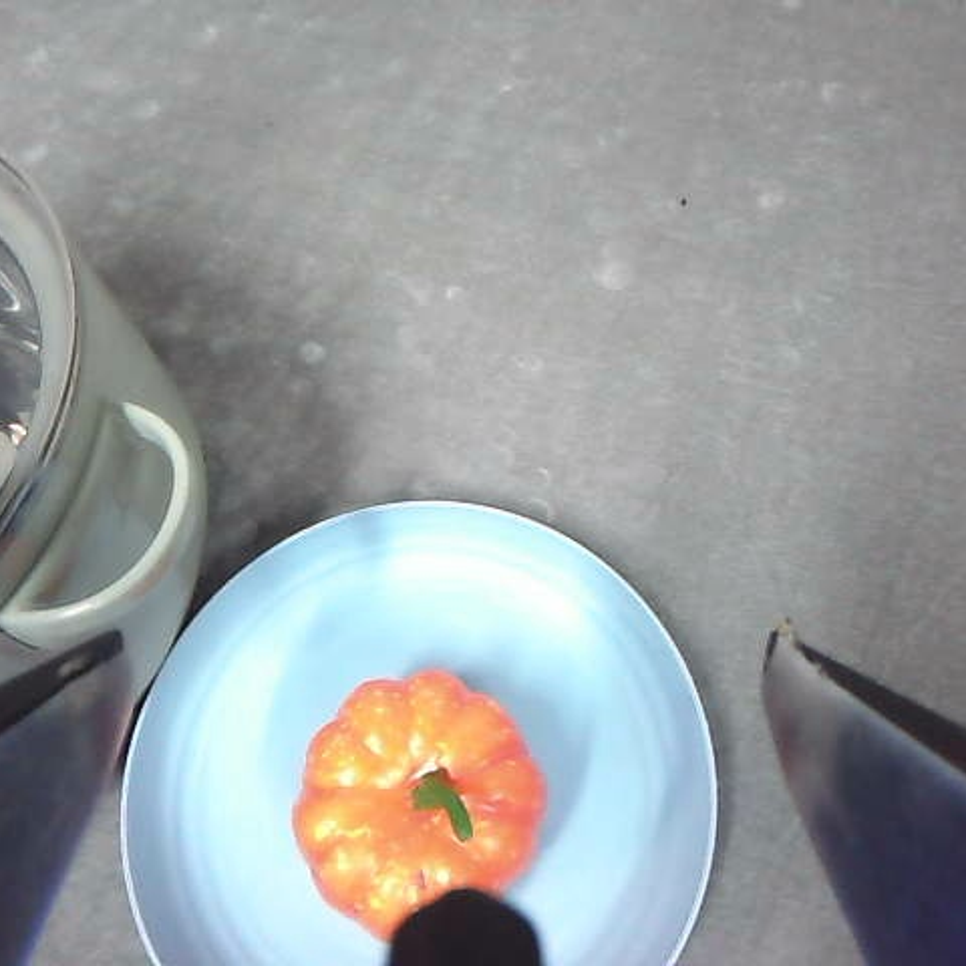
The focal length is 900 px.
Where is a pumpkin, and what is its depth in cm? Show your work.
Pixel: (417, 787)
Endpoints: (299, 846), (523, 746)
Span in the image = √((523 - 299)² + (846 - 746)²) = 245 px
Actual span ≈ 7.4 cm
Distance = focal length × actual span / span in the image = 900 × 7.4 / 245 = 27.2 cm
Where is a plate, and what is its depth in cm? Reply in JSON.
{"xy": [596, 645], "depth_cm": 34.2}
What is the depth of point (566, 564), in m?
0.344
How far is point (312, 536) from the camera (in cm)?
35.0
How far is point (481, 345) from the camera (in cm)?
41.6
